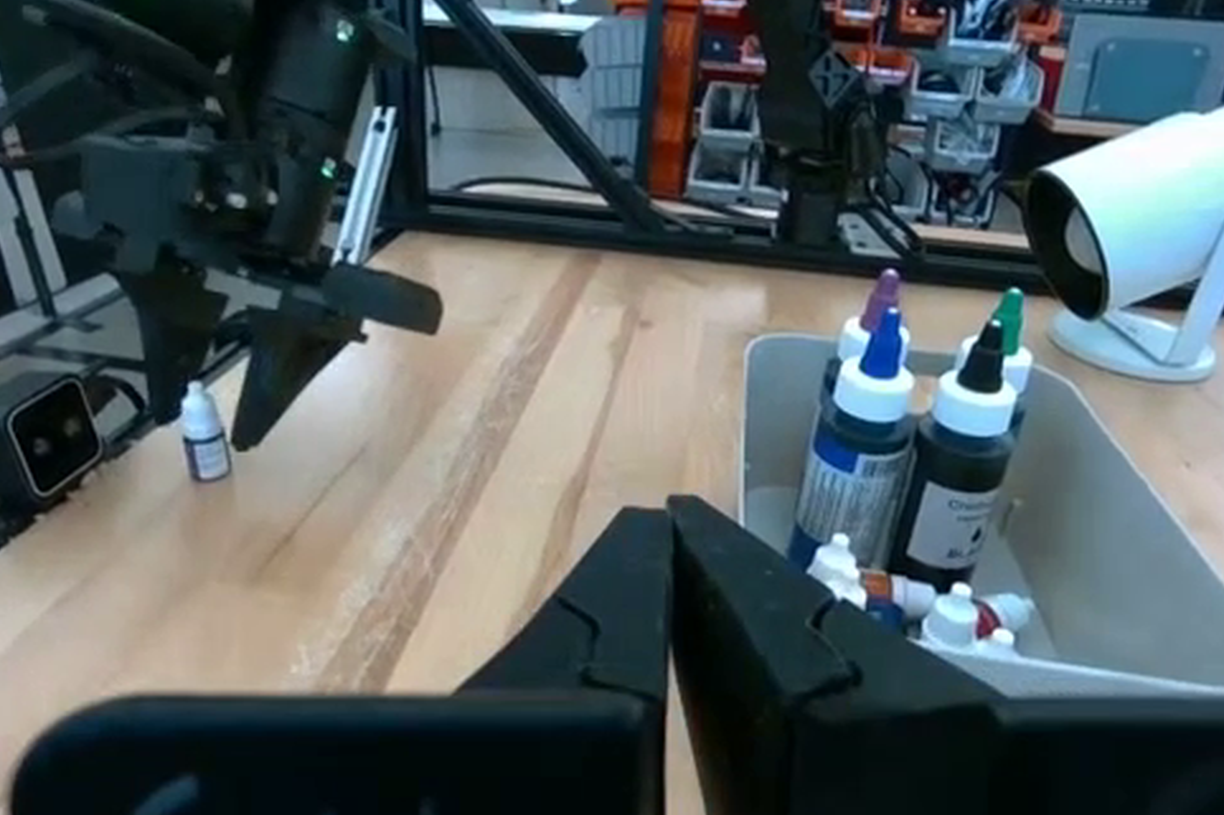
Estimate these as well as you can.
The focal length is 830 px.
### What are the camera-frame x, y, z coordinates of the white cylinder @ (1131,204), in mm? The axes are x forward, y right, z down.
(498, 332, -110)

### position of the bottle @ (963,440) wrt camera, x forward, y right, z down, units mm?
(308, 141, 21)

